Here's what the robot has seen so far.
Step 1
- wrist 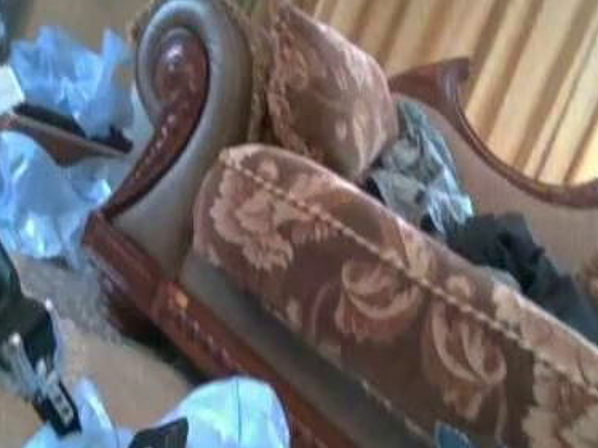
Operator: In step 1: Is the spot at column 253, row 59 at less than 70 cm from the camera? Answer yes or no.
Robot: no
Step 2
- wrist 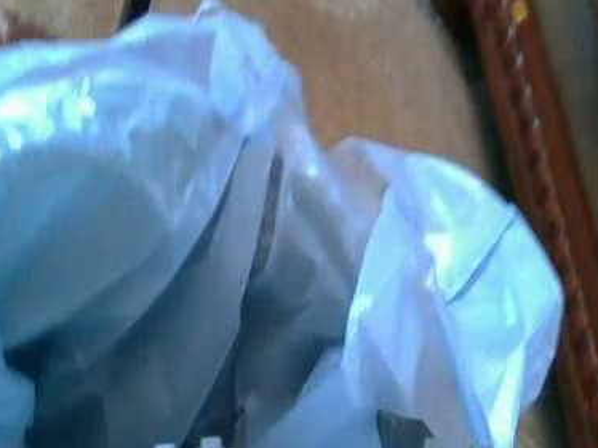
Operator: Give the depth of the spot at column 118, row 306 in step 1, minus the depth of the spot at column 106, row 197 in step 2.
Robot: 103.4 cm
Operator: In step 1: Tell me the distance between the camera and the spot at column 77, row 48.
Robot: about 173.2 cm
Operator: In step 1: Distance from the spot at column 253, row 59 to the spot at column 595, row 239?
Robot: about 111.7 cm
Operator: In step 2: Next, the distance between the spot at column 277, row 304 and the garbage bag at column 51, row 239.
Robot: about 9.0 cm
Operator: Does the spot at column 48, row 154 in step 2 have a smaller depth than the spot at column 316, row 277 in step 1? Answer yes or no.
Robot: yes
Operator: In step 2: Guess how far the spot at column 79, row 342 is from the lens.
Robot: about 18.1 cm
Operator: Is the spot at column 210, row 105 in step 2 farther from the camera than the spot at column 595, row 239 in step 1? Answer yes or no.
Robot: no
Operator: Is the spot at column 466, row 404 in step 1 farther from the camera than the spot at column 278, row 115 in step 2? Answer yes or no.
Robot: yes
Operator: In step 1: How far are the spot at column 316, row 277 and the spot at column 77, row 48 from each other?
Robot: about 124.0 cm
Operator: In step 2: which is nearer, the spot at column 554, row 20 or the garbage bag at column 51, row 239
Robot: the garbage bag at column 51, row 239
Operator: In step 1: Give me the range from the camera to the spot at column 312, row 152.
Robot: about 111.6 cm
